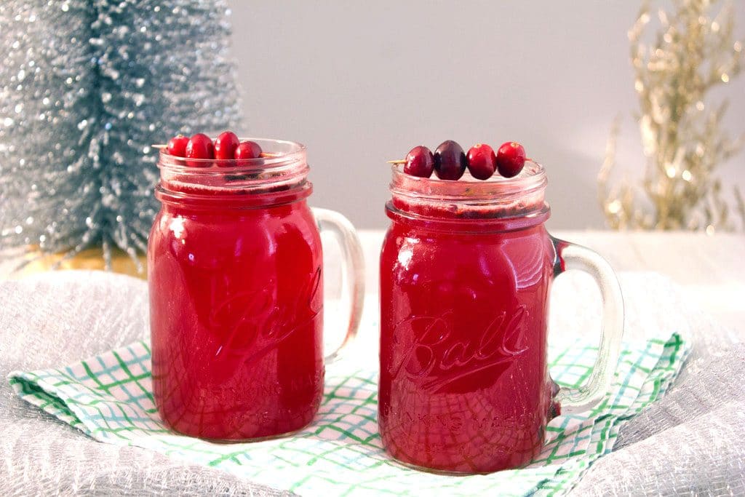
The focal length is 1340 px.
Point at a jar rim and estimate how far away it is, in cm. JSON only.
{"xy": [469, 185], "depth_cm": 57.1}
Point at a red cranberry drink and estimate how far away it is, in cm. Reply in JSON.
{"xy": [476, 316], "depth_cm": 57.6}
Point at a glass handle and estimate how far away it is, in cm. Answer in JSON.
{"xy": [608, 328], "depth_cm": 61.0}
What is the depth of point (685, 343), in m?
0.70
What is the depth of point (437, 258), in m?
0.58
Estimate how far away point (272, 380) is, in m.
0.63
